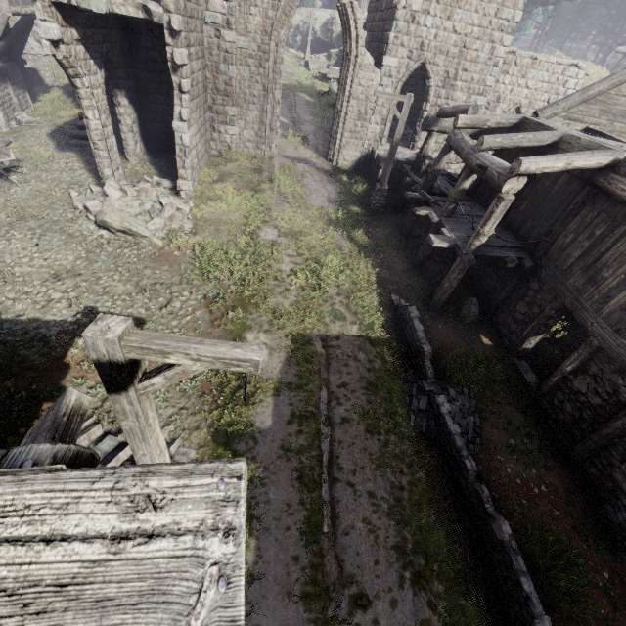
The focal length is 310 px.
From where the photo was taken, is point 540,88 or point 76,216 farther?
point 540,88

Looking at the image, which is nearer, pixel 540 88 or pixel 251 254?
pixel 251 254

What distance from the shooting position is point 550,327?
902cm

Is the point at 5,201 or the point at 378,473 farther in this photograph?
the point at 5,201

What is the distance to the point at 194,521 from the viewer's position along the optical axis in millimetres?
940

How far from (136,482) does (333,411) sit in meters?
7.02

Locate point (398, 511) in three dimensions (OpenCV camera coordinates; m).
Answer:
(1.72, 3.99, 6.30)

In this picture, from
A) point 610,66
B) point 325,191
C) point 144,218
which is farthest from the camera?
point 610,66

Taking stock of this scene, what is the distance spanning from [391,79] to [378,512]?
18.7 metres

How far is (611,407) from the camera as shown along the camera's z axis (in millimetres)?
7059

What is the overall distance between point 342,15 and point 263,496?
62.9 ft

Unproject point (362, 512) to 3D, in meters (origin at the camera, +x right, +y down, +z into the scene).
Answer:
(0.98, 3.96, 6.23)

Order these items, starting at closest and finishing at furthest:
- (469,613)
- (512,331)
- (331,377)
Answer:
(469,613) < (331,377) < (512,331)

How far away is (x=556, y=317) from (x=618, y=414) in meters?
2.86

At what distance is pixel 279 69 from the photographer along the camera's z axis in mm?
15273

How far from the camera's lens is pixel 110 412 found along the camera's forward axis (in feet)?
22.7

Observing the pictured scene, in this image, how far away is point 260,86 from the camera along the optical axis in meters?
15.6

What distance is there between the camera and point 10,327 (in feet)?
26.4

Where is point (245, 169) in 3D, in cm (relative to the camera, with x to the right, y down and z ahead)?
(-353, -745, 1627)

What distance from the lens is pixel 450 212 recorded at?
35.7 feet

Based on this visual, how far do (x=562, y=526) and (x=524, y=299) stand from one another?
5.96 m

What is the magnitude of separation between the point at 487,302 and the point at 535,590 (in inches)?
331

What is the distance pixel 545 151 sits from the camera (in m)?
9.66
